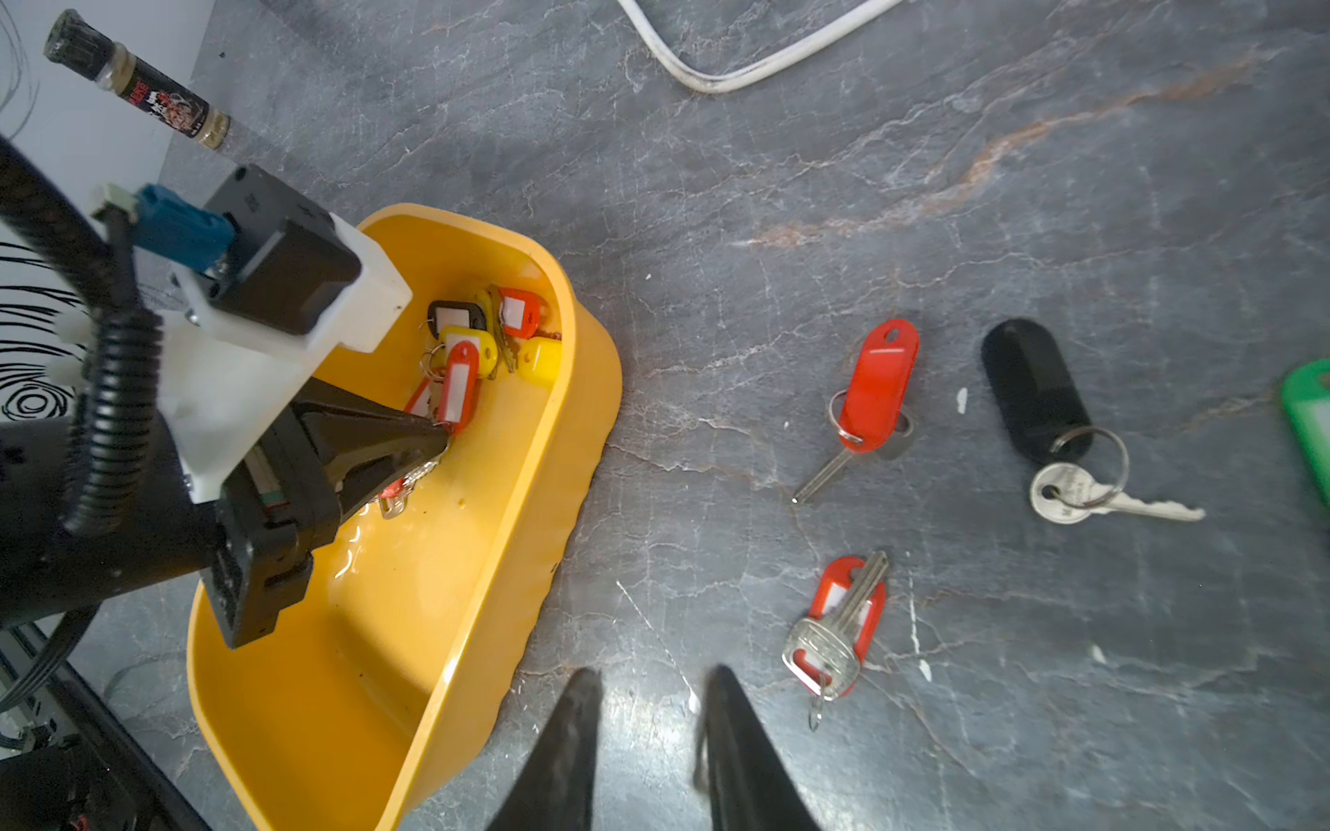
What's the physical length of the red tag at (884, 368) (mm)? 50 millimeters
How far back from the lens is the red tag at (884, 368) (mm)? 172 millimeters
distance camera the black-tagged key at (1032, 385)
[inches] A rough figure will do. 6 inches
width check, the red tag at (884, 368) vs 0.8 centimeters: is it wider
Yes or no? yes
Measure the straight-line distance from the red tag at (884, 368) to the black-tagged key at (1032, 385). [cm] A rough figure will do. 5 centimeters
